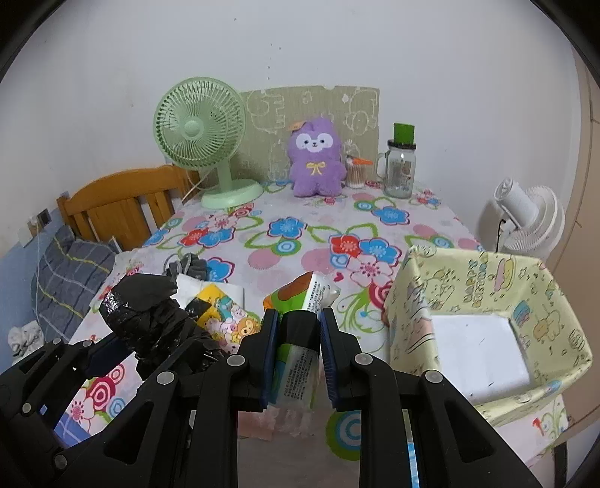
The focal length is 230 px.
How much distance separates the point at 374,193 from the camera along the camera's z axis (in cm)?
55.7

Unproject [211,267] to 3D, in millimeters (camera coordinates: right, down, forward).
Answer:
(-139, 15, 351)

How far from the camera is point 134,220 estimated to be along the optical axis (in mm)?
756

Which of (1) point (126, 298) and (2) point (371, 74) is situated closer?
(1) point (126, 298)

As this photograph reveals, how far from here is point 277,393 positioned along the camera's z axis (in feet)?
0.291

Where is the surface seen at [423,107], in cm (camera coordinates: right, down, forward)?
(36.1, -43.1, 49.1)

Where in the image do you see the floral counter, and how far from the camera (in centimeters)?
[300,233], 41.5 centimeters

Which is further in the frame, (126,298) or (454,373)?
(454,373)

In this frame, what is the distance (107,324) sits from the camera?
3.65 inches

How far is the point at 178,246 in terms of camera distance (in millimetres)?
413

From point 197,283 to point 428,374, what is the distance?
0.257 m

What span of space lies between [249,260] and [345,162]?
0.398m

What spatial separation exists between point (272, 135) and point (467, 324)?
63.9cm

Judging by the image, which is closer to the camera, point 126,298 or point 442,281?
point 126,298

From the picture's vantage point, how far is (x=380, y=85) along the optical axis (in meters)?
0.476

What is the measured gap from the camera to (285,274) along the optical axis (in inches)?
12.90

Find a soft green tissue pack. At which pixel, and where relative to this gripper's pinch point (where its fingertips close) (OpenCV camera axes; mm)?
(300,300), offset (0, -15, -17)

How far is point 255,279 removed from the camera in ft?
1.060

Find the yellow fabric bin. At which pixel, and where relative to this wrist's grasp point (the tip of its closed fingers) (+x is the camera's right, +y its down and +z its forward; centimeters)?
[488, 270], offset (19.8, -2.2, 5.2)

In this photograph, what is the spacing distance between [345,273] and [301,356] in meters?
0.234
